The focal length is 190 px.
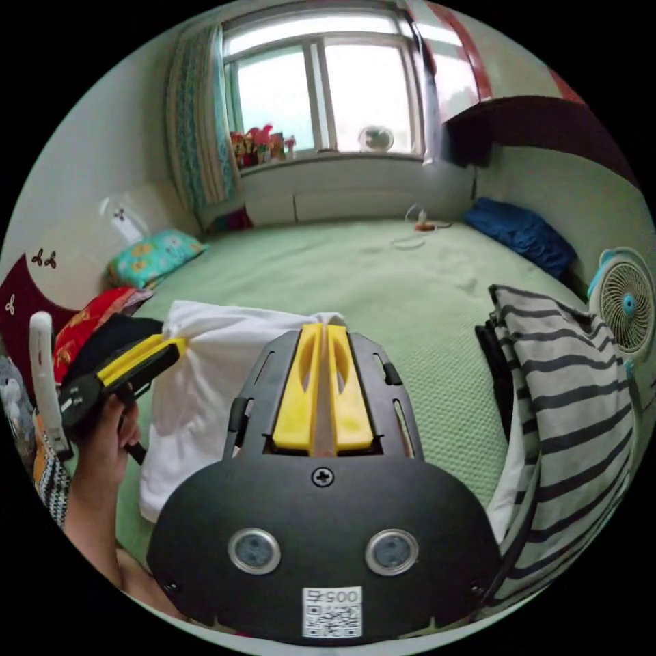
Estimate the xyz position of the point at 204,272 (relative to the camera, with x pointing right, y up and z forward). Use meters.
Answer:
(-0.618, 0.290, 0.807)

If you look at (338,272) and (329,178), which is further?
(329,178)

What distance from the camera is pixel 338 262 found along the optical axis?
26.58 inches

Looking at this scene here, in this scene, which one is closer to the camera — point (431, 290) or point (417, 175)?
point (431, 290)

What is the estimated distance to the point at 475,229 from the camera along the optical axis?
3.663 feet

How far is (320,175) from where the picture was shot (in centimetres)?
128.1

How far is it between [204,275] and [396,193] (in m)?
1.542

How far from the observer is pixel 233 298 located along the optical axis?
1.817ft

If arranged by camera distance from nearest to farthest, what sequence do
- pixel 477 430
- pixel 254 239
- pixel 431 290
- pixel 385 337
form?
pixel 477 430
pixel 385 337
pixel 431 290
pixel 254 239

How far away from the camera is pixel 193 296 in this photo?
62.4 cm

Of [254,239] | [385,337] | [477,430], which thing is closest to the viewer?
[477,430]

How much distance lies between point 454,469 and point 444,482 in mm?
241

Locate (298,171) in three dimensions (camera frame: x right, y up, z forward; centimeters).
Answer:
(-25.5, 135.0, 127.0)

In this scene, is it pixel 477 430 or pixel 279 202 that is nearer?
pixel 477 430

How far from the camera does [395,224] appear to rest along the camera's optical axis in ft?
3.683

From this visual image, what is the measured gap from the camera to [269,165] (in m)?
1.235

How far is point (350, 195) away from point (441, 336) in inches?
59.62

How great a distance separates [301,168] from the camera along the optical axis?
1253 mm

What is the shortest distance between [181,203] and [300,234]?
1.514m

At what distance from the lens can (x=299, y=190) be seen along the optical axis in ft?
4.480

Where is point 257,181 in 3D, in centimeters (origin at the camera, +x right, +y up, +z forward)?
(-64.1, 133.6, 132.7)

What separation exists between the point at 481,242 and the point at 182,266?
75.12 inches

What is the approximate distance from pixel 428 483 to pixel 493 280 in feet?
2.544
